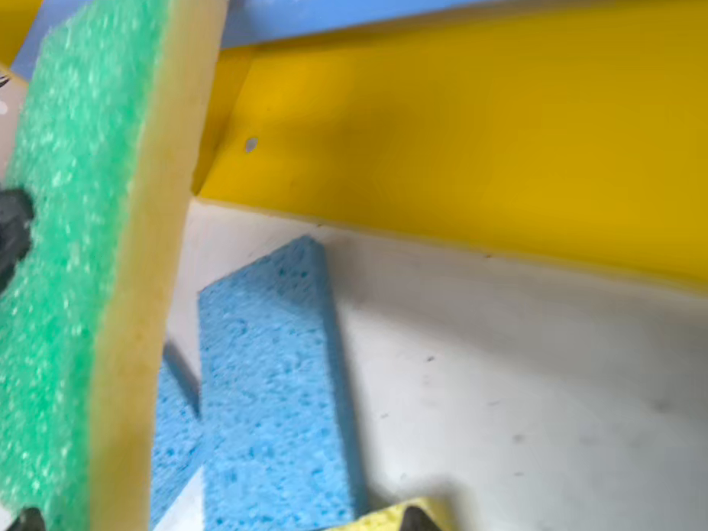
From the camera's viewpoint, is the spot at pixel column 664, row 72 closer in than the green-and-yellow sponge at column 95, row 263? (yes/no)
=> no
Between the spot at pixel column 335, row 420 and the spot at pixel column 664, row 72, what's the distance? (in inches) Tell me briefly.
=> It's about 6 inches.
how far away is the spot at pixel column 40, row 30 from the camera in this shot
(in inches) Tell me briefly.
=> It's 8 inches away.
